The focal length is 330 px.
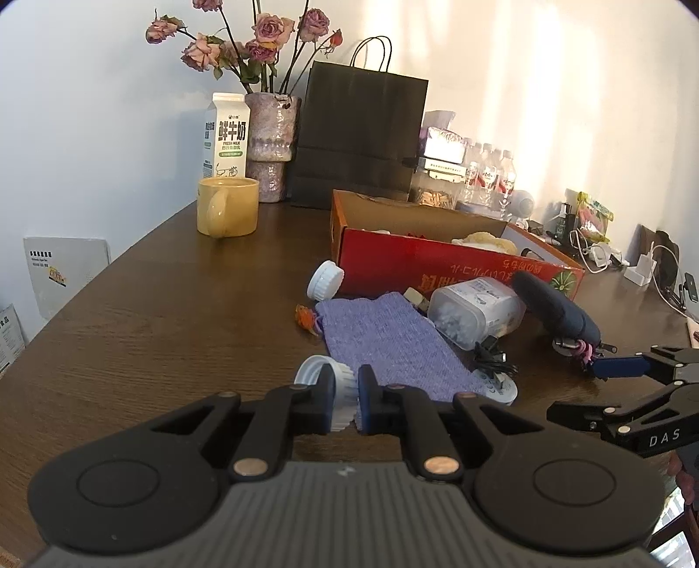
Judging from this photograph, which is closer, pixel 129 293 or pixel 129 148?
pixel 129 293

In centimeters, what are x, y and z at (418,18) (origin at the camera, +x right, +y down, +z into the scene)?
(17.8, -69.4, 59.7)

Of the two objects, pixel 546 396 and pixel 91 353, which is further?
pixel 546 396

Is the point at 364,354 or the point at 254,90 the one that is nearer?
the point at 364,354

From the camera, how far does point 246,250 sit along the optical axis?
1.380ft

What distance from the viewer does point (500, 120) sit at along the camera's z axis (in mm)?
737

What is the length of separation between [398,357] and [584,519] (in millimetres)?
209

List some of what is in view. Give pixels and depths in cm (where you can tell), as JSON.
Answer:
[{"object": "dark wood-grain worktop", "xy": [153, 315], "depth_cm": 25.4}, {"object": "ribbed white plastic cap", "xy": [343, 389]}]

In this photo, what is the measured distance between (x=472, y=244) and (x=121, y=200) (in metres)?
0.877

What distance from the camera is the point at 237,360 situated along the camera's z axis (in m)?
0.226

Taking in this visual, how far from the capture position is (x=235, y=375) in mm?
213

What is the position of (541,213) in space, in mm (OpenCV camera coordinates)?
(603, -247, 871)

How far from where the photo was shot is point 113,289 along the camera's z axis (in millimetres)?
276

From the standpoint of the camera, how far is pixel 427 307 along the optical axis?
1.029 ft

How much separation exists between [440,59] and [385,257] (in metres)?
0.680

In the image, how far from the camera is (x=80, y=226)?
732 millimetres

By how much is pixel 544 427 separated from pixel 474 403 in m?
0.022

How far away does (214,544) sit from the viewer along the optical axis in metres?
0.036
